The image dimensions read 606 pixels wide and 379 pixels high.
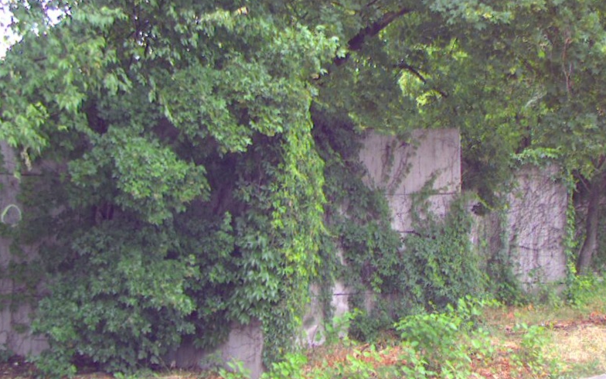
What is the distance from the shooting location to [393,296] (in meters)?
12.1

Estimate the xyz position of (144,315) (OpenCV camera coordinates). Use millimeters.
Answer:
(-1636, 1245, 7690)

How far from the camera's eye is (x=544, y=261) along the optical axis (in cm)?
1610

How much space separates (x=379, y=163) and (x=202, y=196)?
16.9 feet

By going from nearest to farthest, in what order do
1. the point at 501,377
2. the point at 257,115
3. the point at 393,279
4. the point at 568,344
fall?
the point at 257,115 → the point at 501,377 → the point at 568,344 → the point at 393,279

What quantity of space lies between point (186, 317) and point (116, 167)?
2.56 metres

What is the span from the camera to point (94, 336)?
25.4 feet

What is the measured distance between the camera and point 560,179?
16133 mm

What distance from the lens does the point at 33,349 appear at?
783 centimetres

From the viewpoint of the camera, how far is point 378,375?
27.6ft

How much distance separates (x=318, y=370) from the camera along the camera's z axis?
314 inches

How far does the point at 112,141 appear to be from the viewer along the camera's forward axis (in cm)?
698

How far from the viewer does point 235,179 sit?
27.9 ft

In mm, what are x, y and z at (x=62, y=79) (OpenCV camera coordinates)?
(-2166, -958, 6831)

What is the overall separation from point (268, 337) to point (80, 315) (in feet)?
6.56

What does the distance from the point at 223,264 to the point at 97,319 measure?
1446 millimetres

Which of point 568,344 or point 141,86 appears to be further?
point 568,344

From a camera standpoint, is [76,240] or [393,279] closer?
[76,240]

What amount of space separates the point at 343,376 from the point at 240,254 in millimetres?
1674

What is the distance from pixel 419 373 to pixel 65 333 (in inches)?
143

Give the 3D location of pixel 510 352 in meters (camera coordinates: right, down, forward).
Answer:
(2.67, 2.03, 10.12)

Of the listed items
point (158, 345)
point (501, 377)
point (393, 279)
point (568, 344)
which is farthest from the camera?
point (393, 279)

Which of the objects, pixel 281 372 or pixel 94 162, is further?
pixel 281 372
